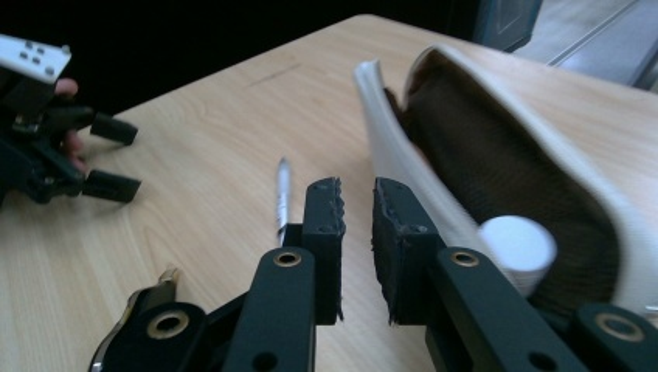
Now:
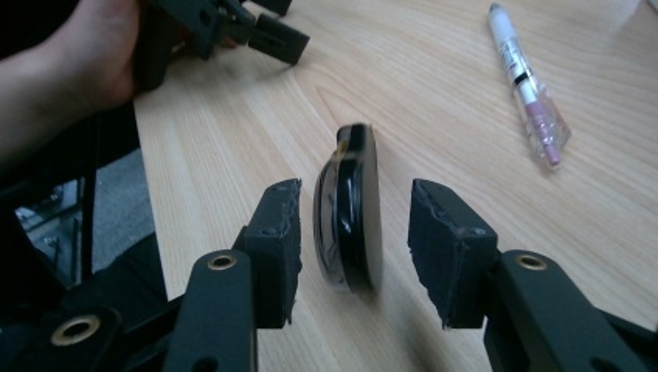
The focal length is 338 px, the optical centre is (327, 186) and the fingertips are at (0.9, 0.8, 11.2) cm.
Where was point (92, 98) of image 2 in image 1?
out of view
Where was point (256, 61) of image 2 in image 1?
[95, 199]
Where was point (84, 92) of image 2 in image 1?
out of view
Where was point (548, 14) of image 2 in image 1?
[318, 167]
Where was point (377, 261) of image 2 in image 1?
out of view
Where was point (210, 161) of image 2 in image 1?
[36, 307]
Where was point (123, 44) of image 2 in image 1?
out of view
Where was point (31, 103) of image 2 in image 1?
out of view
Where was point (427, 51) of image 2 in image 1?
[234, 195]
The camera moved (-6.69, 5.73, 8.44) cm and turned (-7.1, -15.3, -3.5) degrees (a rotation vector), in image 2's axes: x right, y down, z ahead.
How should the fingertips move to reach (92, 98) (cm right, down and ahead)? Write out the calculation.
In image 1: out of view, so can't triangulate
Depth ≈ 25.8 cm
Right of the camera ≈ -18.1 cm
Down from the camera ≈ -6.8 cm
Offset = (right, down, depth) − fingertips = (-18.1, -6.8, 25.8) − (0.9, 0.8, 11.2) = (-19.0, -7.6, 14.6) cm
If I closed now, would that point be between the fingertips? no
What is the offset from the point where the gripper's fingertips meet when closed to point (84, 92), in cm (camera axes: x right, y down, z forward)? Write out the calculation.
In image 1: out of view, so can't triangulate
Depth ≈ 25.0 cm
Right of the camera ≈ -18.2 cm
Down from the camera ≈ -7.1 cm
Offset = (right, down, depth) − fingertips = (-18.2, -7.1, 25.0) − (0.9, 0.8, 11.2) = (-19.1, -7.9, 13.8) cm
If I closed now, would that point be between the fingertips? no
